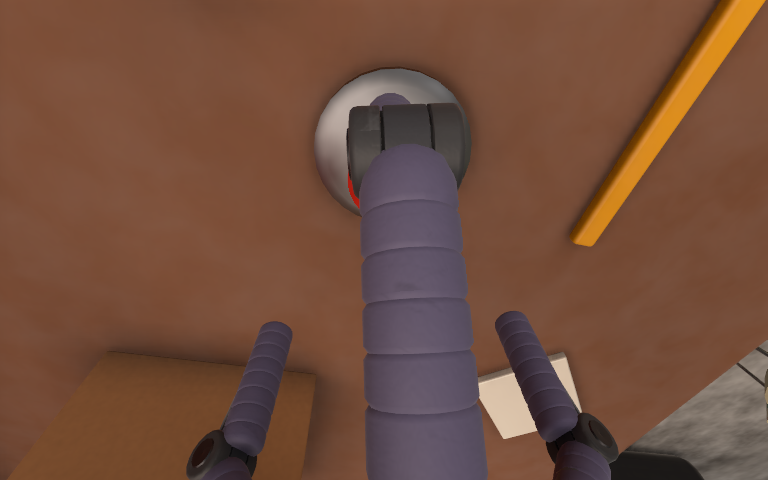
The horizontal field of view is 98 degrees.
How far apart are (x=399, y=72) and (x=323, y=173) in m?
0.068

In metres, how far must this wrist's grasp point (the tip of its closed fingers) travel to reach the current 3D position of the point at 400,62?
0.113

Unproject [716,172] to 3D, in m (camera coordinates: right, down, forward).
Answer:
(0.212, -0.043, 0.215)

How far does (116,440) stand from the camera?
0.239 metres

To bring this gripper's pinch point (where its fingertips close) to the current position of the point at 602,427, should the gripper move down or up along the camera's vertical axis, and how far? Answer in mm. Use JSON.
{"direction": "down", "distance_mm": 46}

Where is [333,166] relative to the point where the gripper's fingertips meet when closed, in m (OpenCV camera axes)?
(-0.032, -0.054, 0.062)

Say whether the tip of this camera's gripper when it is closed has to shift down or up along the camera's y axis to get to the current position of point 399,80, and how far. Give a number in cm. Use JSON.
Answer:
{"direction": "up", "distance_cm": 9.2}

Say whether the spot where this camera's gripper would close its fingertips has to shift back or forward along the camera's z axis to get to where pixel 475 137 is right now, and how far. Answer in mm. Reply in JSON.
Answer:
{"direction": "forward", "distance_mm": 67}

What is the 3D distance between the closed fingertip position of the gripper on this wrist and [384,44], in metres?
0.117

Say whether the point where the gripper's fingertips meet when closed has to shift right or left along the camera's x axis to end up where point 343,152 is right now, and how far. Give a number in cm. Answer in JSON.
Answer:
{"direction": "left", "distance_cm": 2.6}

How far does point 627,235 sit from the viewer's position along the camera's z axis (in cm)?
24.1

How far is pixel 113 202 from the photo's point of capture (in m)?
0.213

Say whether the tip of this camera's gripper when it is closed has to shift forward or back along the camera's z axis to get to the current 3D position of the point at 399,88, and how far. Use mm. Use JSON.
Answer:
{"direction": "forward", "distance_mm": 40}

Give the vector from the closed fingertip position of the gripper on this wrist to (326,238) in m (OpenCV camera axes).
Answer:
(-0.043, -0.013, 0.103)

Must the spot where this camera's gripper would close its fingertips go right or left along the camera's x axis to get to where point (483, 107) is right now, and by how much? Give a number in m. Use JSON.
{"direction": "right", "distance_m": 0.052}

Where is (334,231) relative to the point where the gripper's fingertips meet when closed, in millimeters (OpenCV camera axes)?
(-37, -18, 100)

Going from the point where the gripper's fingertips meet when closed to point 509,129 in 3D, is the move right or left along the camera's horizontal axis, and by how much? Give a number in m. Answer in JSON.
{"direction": "right", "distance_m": 0.069}

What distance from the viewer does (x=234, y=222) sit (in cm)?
22.4
